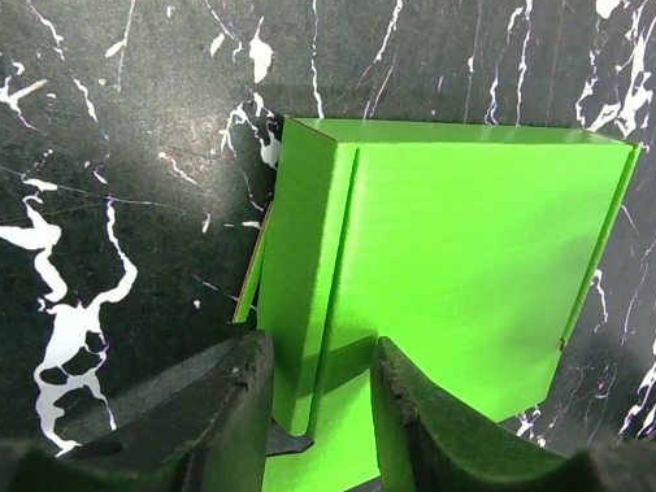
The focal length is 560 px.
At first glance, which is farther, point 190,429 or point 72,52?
point 72,52

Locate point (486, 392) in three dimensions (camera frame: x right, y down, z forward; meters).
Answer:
(0.055, 0.051, 0.193)

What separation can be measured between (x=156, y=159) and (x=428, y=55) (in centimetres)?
8.0

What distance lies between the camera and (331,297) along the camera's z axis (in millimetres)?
135

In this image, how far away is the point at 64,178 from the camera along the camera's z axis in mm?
114

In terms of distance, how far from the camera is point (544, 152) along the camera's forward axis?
0.159 m

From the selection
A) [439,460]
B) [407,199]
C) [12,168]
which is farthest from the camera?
[407,199]

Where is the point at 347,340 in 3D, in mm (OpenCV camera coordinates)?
(5, 24, 141)

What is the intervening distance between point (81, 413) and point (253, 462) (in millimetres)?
55

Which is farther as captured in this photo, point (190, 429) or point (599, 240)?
point (599, 240)

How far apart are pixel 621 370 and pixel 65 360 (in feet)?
1.056

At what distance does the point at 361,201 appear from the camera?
126 millimetres

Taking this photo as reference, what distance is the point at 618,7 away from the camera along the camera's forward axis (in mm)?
196

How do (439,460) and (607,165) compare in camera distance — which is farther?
(607,165)

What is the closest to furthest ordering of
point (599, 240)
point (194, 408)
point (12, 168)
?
point (194, 408)
point (12, 168)
point (599, 240)

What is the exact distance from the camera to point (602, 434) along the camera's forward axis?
367 millimetres

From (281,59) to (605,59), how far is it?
13.4 cm

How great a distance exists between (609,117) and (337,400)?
158 mm

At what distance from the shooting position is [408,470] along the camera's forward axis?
3.10 inches

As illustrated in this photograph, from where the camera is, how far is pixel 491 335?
180mm

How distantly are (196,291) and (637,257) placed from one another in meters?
0.239

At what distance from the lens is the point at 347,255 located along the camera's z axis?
13.0cm

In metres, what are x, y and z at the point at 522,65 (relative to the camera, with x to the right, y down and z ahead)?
(0.062, -0.057, 0.179)
